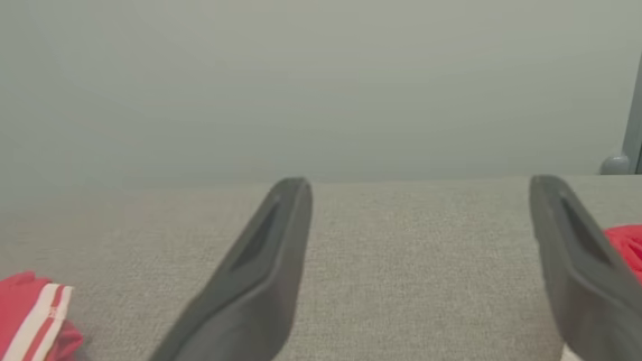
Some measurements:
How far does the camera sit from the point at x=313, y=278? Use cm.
33.4
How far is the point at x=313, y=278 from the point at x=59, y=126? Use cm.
51.9
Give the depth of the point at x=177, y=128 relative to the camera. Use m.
0.726
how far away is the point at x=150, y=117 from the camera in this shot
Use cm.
72.0
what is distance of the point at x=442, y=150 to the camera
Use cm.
71.5
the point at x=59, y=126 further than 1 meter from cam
no
